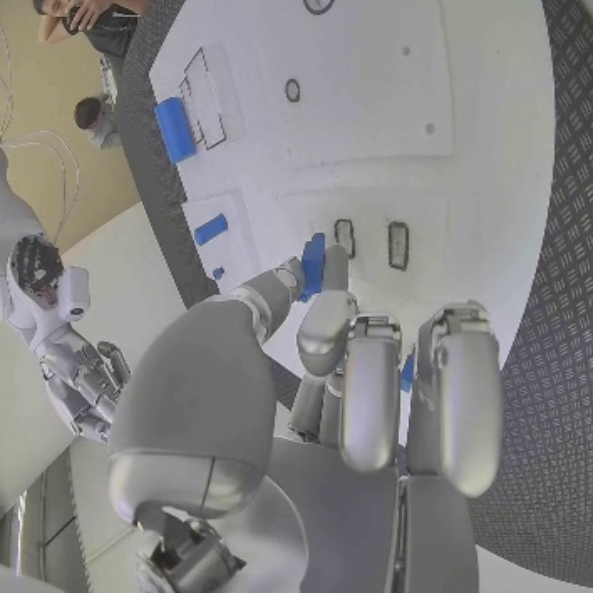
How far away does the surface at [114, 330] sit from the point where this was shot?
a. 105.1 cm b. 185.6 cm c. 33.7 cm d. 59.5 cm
a.
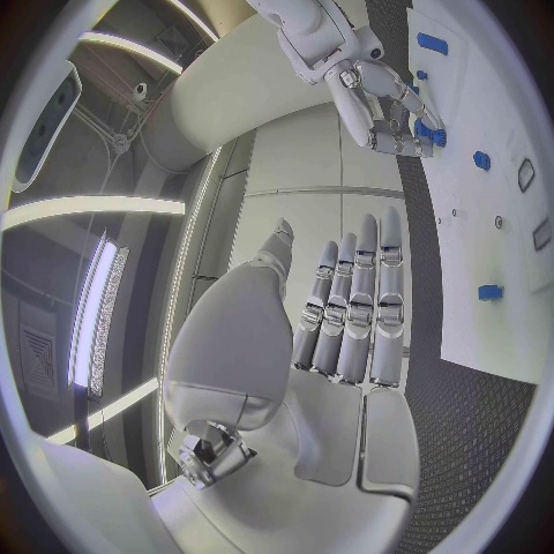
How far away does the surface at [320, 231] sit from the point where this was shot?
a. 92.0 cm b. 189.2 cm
a.
